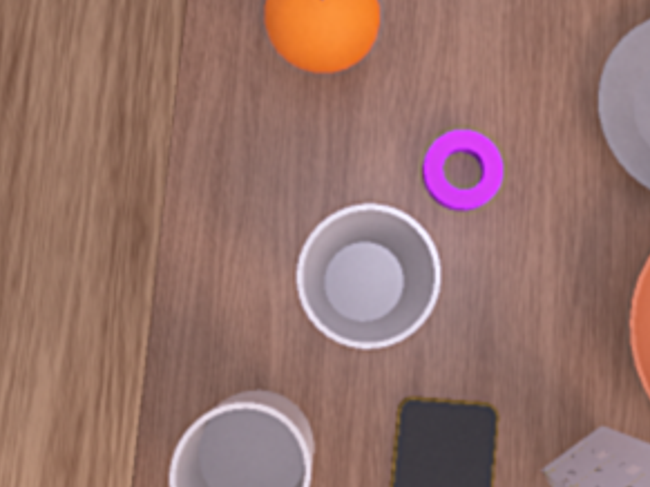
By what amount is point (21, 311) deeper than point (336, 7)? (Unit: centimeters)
About 77.7cm.

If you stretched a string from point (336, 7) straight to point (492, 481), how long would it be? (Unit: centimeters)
About 35.5cm.

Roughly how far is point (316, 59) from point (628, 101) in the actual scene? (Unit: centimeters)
Roughly 24.9cm.

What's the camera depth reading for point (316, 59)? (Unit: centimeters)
Around 67.8cm.

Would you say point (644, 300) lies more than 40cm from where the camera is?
Yes

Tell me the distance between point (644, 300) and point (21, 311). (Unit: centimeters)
Just about 99.2cm.

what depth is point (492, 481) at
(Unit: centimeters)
Looks like 70.2cm.

